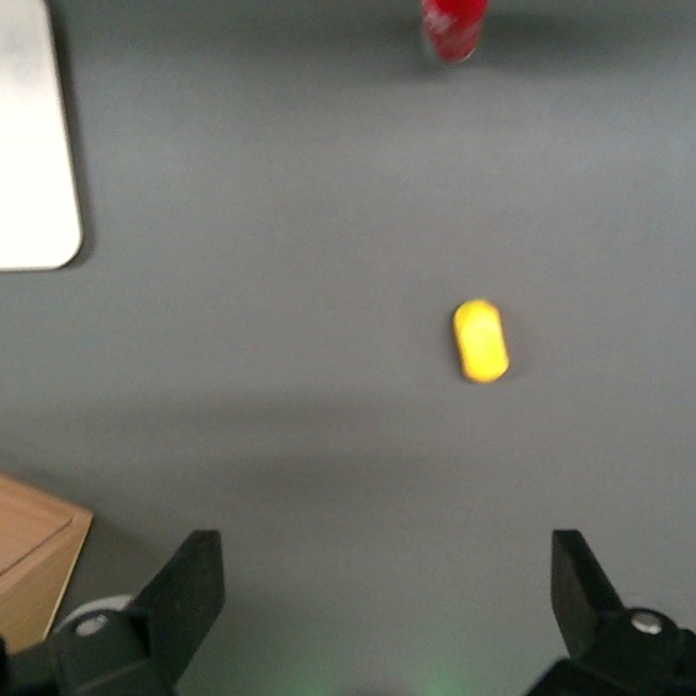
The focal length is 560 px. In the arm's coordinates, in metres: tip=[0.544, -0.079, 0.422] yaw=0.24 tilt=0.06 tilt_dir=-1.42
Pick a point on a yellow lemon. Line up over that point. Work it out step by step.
Yellow lemon: pixel (482, 340)
Spot straight below the gripper: (410, 323)
Gap right in the picture ≈ 0.069 m
Gap up in the picture ≈ -0.012 m
Picture right, in the arm's axes = (cos(yaw), sin(yaw)) = (cos(0.24), sin(0.24)) = (0.971, 0.238)
Picture up, in the arm's axes = (-sin(yaw), cos(yaw)) = (-0.238, 0.971)
Move = gap right · picture right + gap up · picture up = 0.069 · (0.971, 0.238) + (-0.012) · (-0.238, 0.971) = (0.070, 0.005) m
Goal = tip + move = (0.544, -0.079) + (0.070, 0.005) = (0.614, -0.074) m
Length of the move = √(0.070² + 0.005²) = 0.070 m
Lined up already (within 0.02 m)? 0.070 ≥ 0.02, so no
